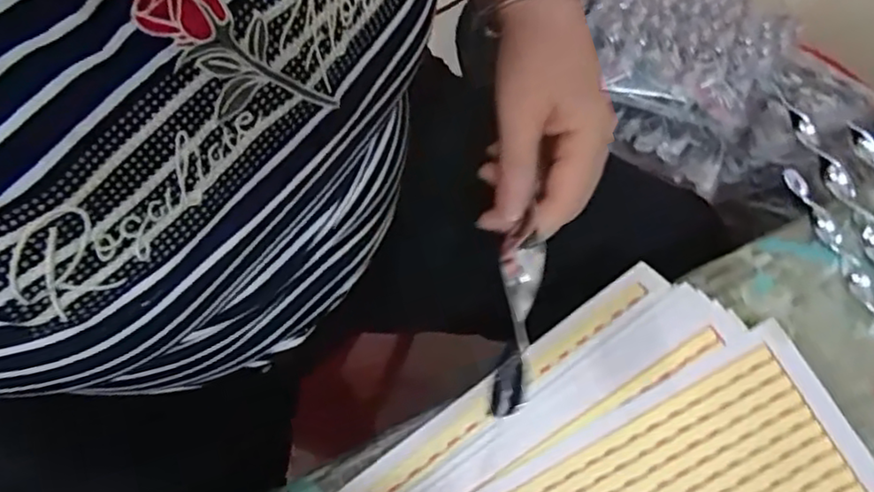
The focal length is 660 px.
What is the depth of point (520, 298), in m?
0.31
